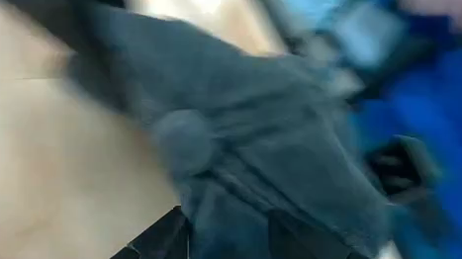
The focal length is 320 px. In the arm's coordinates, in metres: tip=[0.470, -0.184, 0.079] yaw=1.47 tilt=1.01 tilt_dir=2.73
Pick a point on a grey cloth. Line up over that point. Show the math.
Grey cloth: pixel (242, 120)
Where the gripper would land: (236, 224)
Gap right in the image ≈ -0.008 m
Gap up in the image ≈ 0.026 m
Image right, in the arm's axes = (cos(yaw), sin(yaw)) = (cos(1.47), sin(1.47)) = (0.101, 0.995)
Image up, in the arm's axes = (-sin(yaw), cos(yaw)) = (-0.995, 0.101)
Move = gap right × image right + gap up × image up = -0.008 × (0.101, 0.995) + 0.026 × (-0.995, 0.101) = (-0.027, -0.005) m
Target = tip + move = (0.470, -0.184) + (-0.027, -0.005) = (0.443, -0.189) m
Distance to move = √((-0.027)² + (-0.005)²) = 0.027 m
Lined up before the move (within 0.02 m)? 0.027 ≥ 0.02, so no
